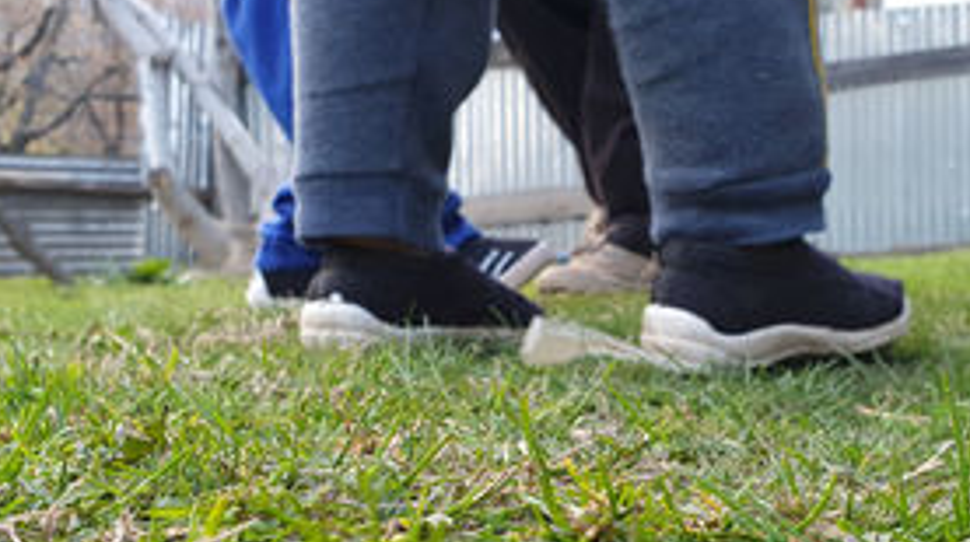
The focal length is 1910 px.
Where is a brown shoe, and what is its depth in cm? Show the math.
Location: (600, 274)
Opposite edges: (534, 281), (653, 267)
Span in pixels = √((653 - 534)² + (281 - 267)²) = 120 px
Real span ≈ 11.8 cm
Depth = focal length · real span / span in pixels = 1910 · 11.8 / 120 = 187.8 cm
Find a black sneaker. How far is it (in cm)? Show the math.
Location: (768, 305)
Opposite edges: (649, 305), (908, 309)
Span in pixels = √((908 - 649)² + (309 - 305)²) = 259 px
Real span ≈ 16.7 cm
Depth = focal length · real span / span in pixels = 1910 · 16.7 / 259 = 123.2 cm
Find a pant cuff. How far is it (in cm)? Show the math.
Location: (369, 211)
Opposite edges: (299, 204), (439, 215)
Span in pixels = √((439 - 299)² + (215 - 204)²) = 140 px
Real span ≈ 9.3 cm
Depth = focal length · real span / span in pixels = 1910 · 9.3 / 140 = 126.9 cm
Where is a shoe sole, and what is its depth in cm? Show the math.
Location: (761, 340)
Opposite edges: (646, 340), (908, 330)
Span in pixels = √((908 - 646)² + (340 - 330)²) = 262 px
Real span ≈ 16.8 cm
Depth = focal length · real span / span in pixels = 1910 · 16.8 / 262 = 122.5 cm
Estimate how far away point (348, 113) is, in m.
1.251
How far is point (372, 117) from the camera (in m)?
1.250
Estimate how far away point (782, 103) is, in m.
1.200
